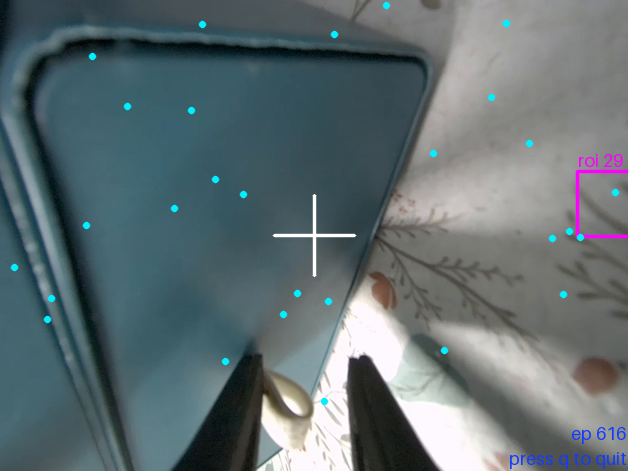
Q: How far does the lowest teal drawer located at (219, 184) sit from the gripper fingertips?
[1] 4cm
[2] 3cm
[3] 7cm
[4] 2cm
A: [3]
